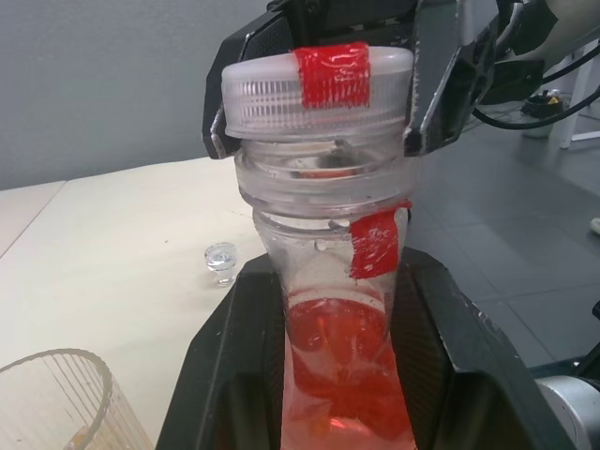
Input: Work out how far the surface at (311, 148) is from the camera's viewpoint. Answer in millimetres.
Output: 63 mm.
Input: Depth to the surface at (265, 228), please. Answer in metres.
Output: 0.072 m.
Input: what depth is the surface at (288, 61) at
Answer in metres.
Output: 0.057 m.
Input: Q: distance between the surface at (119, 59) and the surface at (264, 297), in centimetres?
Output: 62.5 cm.
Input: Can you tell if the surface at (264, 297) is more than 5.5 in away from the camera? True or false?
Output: False.
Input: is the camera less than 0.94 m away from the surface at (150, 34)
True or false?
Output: True.
